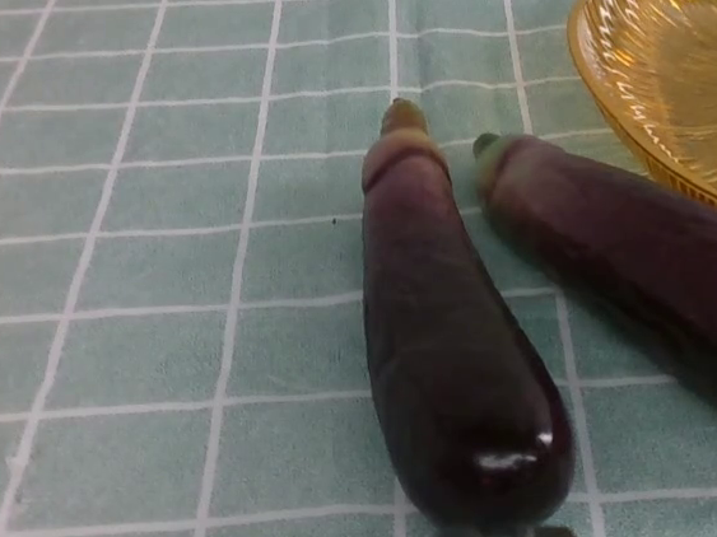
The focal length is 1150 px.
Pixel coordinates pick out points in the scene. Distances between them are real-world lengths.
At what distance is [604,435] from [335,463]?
6.7 centimetres

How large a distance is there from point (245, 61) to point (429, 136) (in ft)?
0.295

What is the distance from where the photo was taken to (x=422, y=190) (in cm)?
32.7

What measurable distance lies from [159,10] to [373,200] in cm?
19.2

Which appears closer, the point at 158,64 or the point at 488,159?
the point at 488,159

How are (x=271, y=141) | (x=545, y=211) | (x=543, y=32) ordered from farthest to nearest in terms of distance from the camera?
(x=543, y=32) > (x=271, y=141) > (x=545, y=211)

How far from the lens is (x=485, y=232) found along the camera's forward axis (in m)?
0.346

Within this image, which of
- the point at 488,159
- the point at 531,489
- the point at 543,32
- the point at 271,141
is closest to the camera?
the point at 531,489

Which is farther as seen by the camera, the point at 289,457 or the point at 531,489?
the point at 289,457

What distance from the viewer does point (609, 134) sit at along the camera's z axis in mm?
385

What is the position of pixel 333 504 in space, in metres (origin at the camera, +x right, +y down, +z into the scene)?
(-0.006, 0.056, 0.273)

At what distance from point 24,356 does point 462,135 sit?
0.160m

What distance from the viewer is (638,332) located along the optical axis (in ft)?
0.935

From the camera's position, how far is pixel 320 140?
0.397 m

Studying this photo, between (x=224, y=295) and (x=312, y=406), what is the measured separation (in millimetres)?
54

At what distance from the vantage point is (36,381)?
0.316 metres

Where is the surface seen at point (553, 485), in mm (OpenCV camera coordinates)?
(41, 45, 236)

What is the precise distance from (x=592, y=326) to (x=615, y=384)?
0.075ft

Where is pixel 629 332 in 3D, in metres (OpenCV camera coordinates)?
(0.070, 0.016, 0.291)

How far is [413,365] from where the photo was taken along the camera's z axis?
255 millimetres

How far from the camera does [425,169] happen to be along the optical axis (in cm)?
33.8

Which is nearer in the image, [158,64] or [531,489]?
[531,489]

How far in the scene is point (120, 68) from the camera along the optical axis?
446mm
